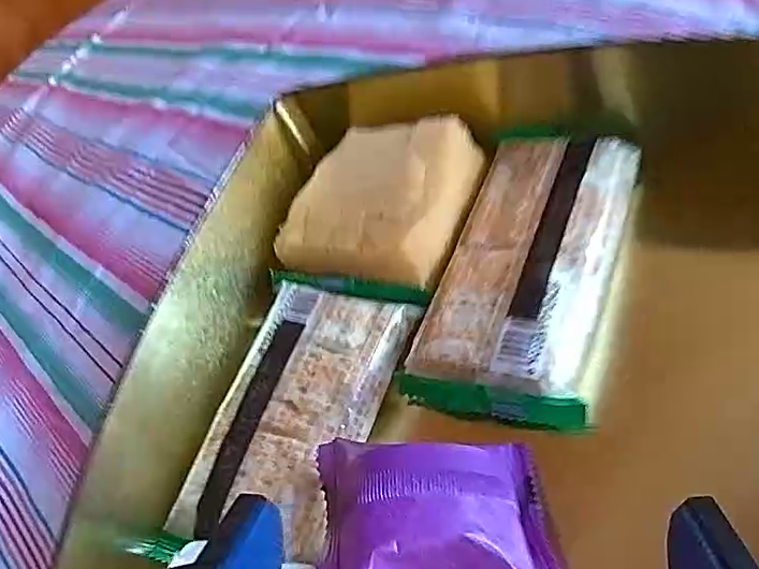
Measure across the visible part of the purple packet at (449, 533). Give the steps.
Actual size: about 5.5 cm
Edge pixels: (329, 538), (551, 529)
Apparent size = sqrt((551 - 329)^2 + (538 - 529)^2) = 222 px
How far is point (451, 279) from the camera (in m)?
0.207
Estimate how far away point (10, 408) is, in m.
0.279
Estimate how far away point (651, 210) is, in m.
0.223
